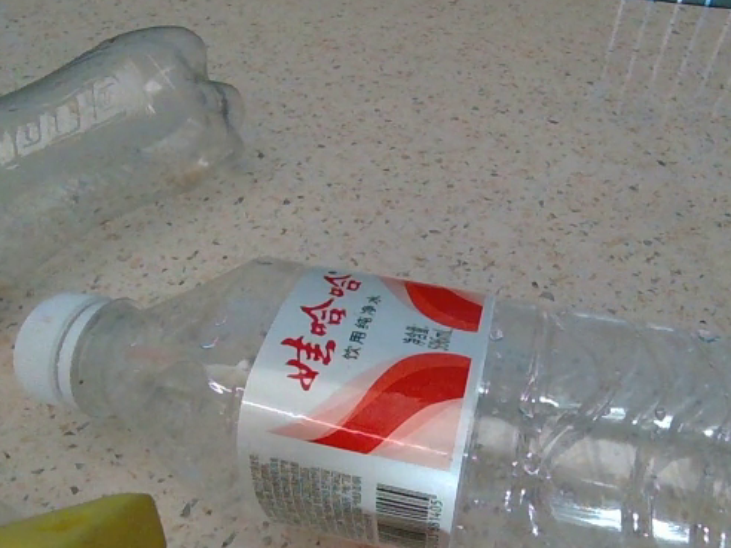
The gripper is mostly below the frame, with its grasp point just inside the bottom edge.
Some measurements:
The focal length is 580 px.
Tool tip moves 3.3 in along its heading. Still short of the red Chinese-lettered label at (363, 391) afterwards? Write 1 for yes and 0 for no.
0

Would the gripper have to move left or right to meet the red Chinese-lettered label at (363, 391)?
Left.

